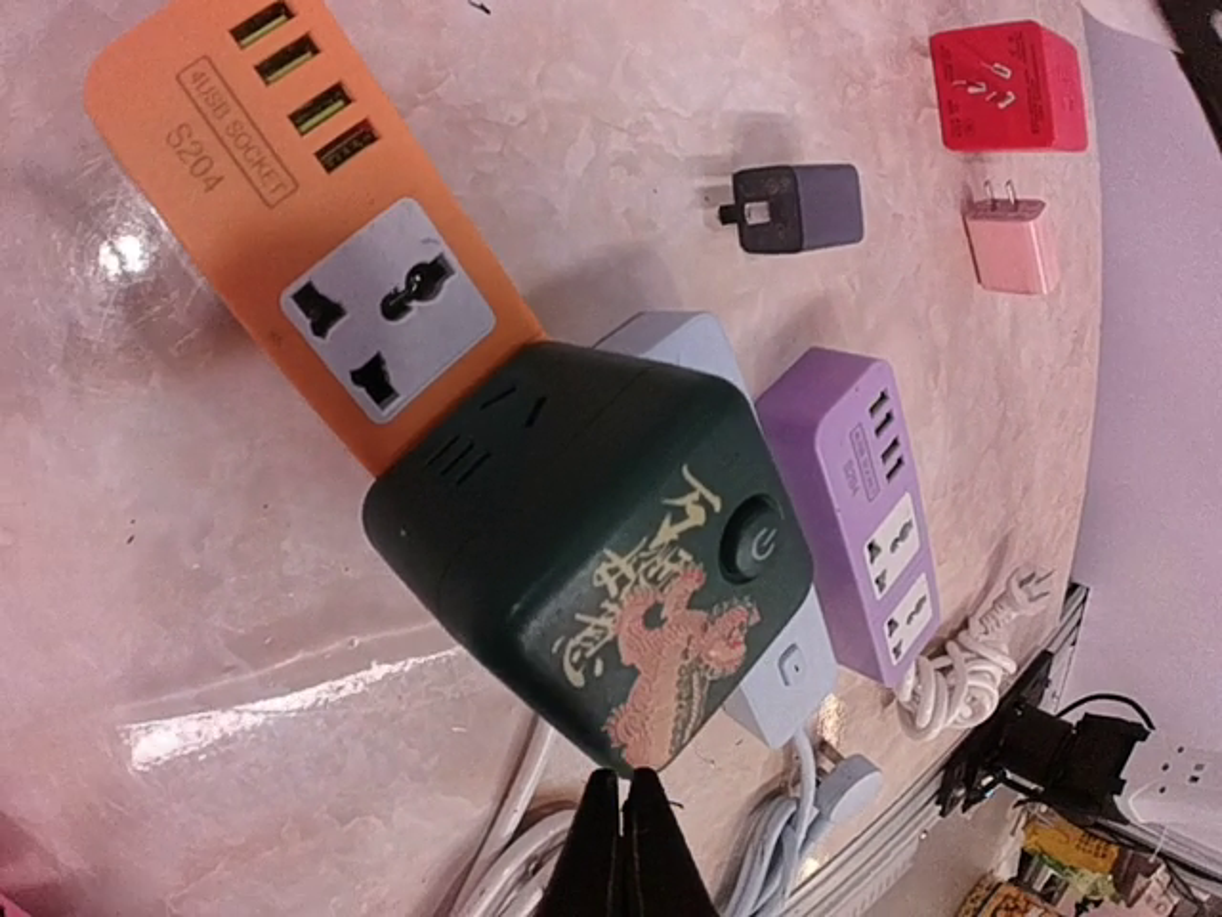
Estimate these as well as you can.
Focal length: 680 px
1. After swapping the positions of the black adapter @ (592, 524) and the pink charger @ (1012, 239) in an editor, which side of the black adapter is the pink charger on, right or left?
Left.
2. In this photo, which edge of the pink charger faces toward the orange socket strip @ (243, 113): right or left?
Left.
3. If the orange socket strip @ (243, 113) tows the black adapter behind it, which way is the pair heading in the image, right or left?
Left.
4. If a robot cleared objects in order of distance from the camera, farthest first, would the black adapter be cleared before the pink charger?
No.
